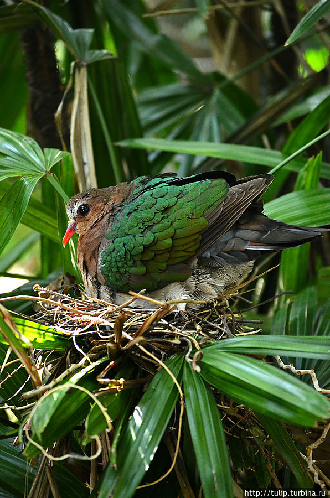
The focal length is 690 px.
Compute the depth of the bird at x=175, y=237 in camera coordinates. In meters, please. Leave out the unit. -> 0.544
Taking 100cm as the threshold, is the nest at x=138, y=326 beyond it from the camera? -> No
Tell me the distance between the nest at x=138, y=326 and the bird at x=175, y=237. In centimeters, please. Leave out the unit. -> 7.6
